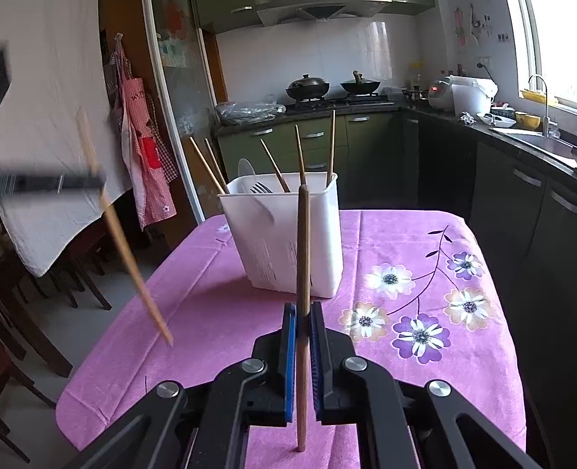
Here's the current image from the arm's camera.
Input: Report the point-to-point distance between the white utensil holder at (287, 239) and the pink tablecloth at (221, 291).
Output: approx. 16.1cm
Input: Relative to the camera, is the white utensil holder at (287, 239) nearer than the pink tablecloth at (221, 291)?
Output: yes
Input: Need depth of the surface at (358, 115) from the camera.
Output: approx. 164.1cm
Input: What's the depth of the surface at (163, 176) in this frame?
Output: approx. 125.4cm
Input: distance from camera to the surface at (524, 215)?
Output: approx. 62.6cm
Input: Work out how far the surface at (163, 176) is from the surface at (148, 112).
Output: approx. 35.0cm
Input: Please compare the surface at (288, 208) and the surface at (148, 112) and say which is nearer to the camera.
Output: the surface at (288, 208)
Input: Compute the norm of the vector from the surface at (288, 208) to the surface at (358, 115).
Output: approx. 161.7cm
